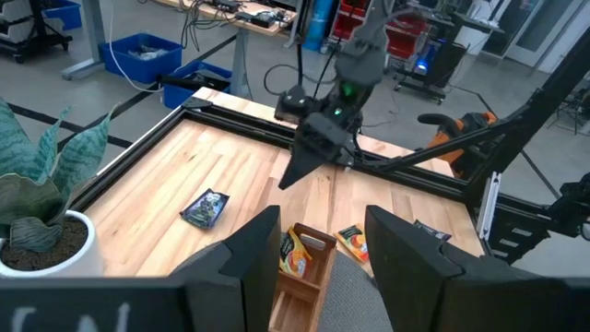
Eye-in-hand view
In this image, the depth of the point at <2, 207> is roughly 9.4 inches.
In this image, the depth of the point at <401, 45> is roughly 154.6 inches.
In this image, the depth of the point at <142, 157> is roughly 23.2 inches.
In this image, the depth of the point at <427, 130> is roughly 120.3 inches.
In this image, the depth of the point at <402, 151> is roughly 33.3 inches.
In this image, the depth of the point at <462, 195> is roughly 28.6 inches.
